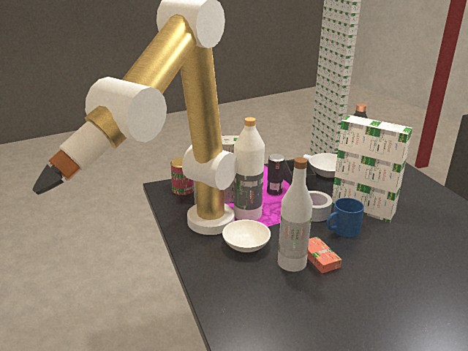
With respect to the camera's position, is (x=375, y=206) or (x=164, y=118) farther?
(x=375, y=206)

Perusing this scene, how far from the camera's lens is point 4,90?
12.786ft

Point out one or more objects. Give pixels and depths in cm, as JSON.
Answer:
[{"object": "bottle", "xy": [248, 173], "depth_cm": 129.9}, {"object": "can", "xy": [179, 179], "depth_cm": 147.8}]

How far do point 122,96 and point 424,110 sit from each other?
473.7 cm

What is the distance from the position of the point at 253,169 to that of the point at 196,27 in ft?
1.492

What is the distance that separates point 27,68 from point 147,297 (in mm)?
2572

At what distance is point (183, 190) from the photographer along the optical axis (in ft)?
4.911

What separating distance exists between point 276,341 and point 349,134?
0.647 m

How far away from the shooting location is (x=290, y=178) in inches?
61.41

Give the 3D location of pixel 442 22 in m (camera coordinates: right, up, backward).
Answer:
(2.090, 1.539, -4.575)

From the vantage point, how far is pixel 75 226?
9.629 feet

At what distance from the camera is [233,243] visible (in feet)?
4.172

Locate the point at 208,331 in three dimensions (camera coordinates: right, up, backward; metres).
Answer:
(-0.055, -0.340, -0.993)

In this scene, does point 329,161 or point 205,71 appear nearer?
point 205,71

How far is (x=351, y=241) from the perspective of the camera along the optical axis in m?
1.290

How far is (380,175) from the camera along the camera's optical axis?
4.376 ft

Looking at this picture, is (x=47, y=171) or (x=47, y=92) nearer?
(x=47, y=171)

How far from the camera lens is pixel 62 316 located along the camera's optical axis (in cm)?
224.4
